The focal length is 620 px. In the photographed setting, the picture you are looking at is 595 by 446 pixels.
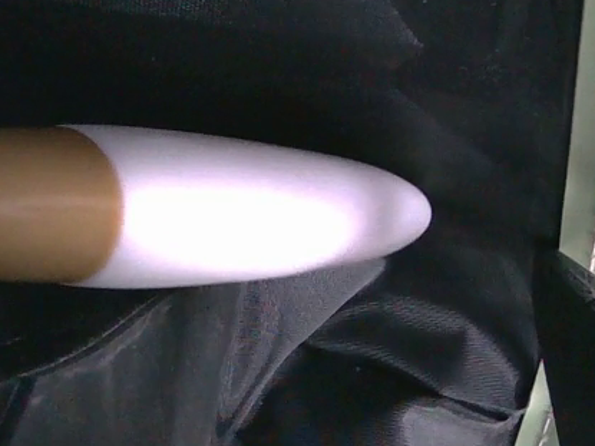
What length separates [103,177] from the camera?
0.092m

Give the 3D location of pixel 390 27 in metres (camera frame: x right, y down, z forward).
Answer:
(0.015, -0.031, 0.095)

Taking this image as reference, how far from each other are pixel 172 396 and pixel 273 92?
56mm

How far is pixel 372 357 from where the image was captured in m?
0.214

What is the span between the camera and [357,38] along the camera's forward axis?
0.099 meters

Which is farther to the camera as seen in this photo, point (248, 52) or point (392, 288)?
point (392, 288)

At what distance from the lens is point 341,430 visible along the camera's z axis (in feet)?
0.693

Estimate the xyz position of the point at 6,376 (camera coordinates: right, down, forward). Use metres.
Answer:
(-0.032, 0.017, 0.078)

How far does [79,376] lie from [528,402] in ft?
0.505

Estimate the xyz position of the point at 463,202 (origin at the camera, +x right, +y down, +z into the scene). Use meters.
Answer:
(0.038, -0.004, 0.136)

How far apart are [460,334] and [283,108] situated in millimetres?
104

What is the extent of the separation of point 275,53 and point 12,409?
63mm

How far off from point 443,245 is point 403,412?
7.2 centimetres

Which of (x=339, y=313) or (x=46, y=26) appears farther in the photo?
(x=339, y=313)

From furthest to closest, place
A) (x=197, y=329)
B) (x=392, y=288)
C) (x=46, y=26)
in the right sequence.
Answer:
(x=392, y=288)
(x=197, y=329)
(x=46, y=26)

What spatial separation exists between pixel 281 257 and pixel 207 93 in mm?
32

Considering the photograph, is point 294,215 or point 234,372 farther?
point 234,372

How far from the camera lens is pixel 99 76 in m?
0.108

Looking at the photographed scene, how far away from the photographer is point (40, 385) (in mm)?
77

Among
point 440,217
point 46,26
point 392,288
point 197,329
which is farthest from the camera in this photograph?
point 392,288

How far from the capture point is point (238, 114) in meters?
0.118

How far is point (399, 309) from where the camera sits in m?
0.194

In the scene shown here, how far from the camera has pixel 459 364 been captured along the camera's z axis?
195 millimetres
